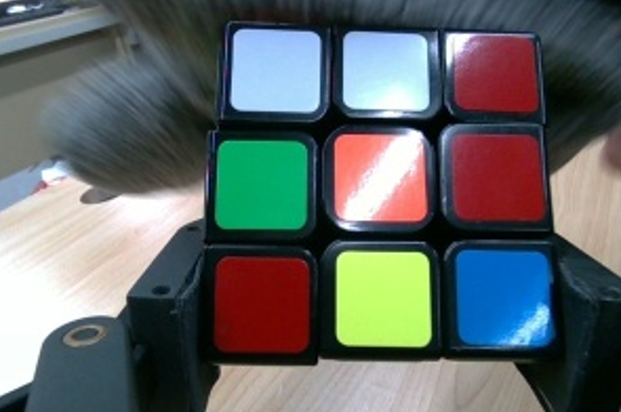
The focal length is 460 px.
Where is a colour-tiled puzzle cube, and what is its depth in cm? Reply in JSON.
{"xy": [382, 196], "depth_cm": 8.2}
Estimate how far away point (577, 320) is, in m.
0.074
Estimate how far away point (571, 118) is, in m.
0.116
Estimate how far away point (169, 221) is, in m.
0.390
